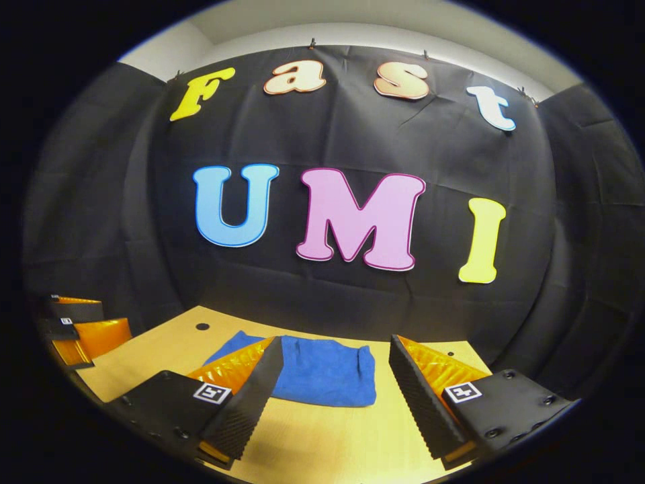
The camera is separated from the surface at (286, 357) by 53.1 cm.
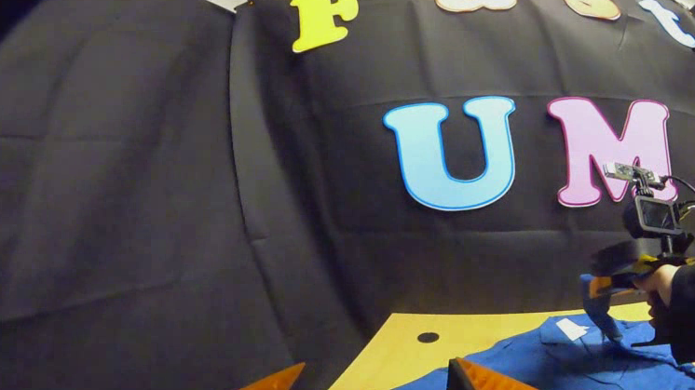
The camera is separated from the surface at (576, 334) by 41.4 cm.
